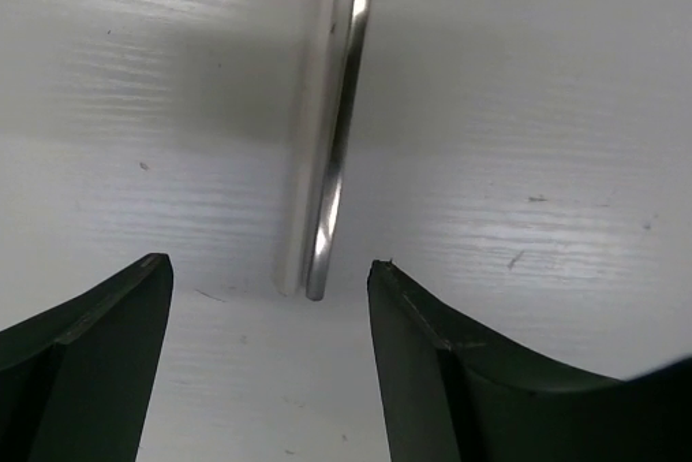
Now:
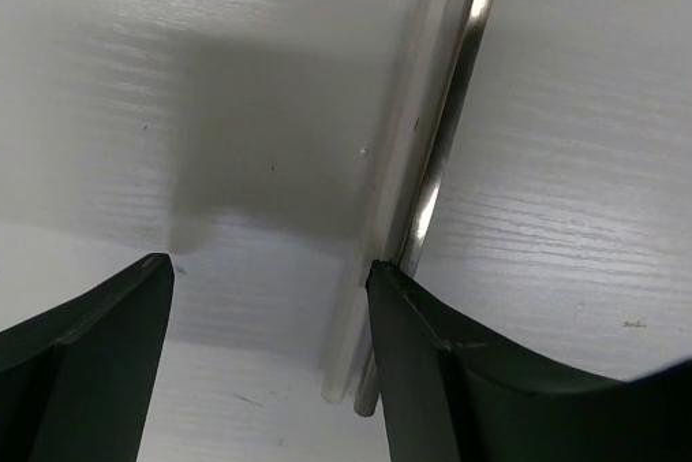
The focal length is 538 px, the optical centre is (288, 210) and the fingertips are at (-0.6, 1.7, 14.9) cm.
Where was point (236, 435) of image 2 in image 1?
[202, 334]
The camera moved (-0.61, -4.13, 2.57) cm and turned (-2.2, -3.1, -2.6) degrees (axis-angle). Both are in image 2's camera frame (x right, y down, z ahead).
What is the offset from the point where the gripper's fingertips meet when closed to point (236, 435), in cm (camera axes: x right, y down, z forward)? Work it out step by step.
In image 1: (202, 334)
Lens distortion: small
Corrected for the turn = (202, 334) rotated by (2.2, 3.1, 2.6) degrees = (227, 308)
Shift in y = 308 − 435 = -127 px
Pixels from centre = 308 − 210 = 98 px
Depth = (focal length × move down − pixels from centre × move ahead) ÷ shift = (538 × (-4.13) − 98 × 2.57) ÷ (-127) = (-2221.94 − 251.86) ÷ (-127) = -2473.8 ÷ (-127) = 19.5 cm
Right of the camera = (x − centre x) × depth ÷ focal length = (236 − 288) × 19.5 ÷ 538 = -1.9 cm
Down from the camera = (y − centre y) × depth ÷ focal length = (435 − 210) × 19.5 ÷ 538 = 8.2 cm
Offset = (right, down, depth) − fingertips = (-1.9, 8.2, 19.5) − (-0.6, 1.7, 14.9) = (-1.3, 6.5, 4.6) cm
If I closed now, would that point be between the fingertips? no
